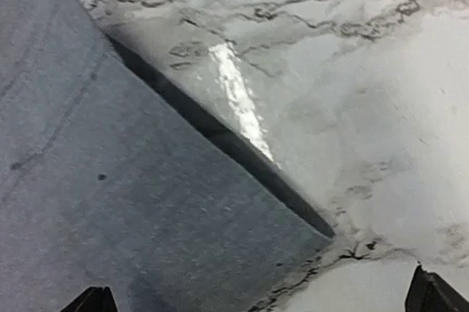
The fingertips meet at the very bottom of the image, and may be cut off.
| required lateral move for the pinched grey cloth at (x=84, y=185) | left |
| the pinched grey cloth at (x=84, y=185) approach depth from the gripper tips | 4.5 cm |
